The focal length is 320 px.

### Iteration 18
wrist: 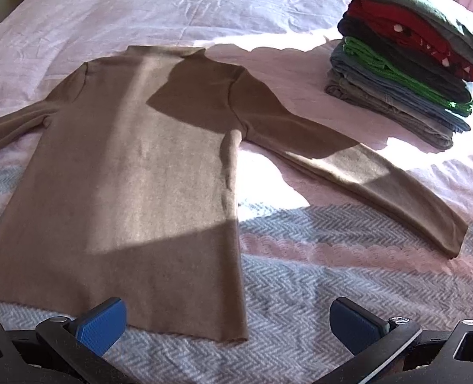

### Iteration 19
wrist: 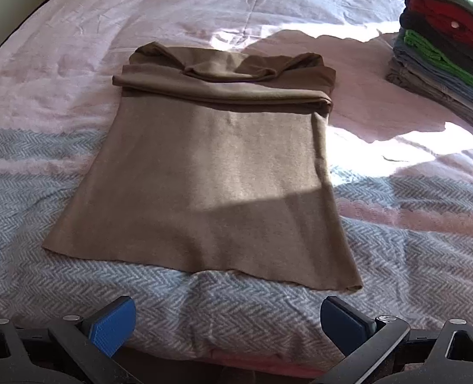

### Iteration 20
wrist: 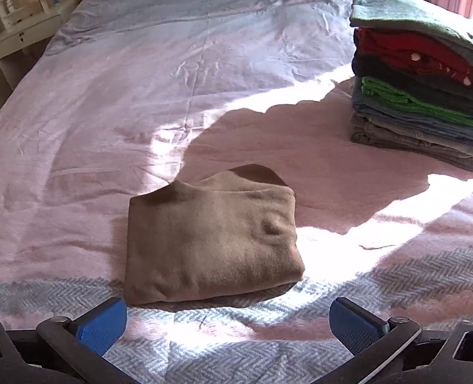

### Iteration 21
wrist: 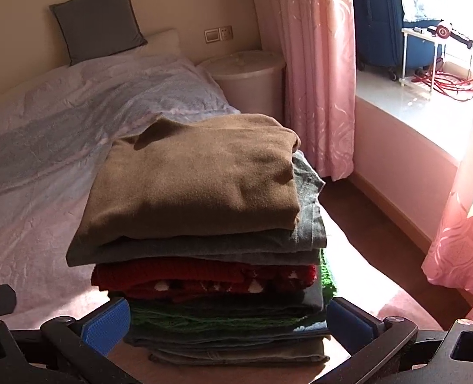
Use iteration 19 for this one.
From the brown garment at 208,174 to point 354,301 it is 25.9cm.
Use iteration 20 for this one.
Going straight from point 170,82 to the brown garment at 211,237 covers 51.4cm.
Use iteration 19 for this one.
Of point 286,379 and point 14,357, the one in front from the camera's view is point 14,357.
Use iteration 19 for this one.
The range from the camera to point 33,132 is 51.6cm.
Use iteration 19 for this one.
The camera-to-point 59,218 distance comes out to 37.7cm.
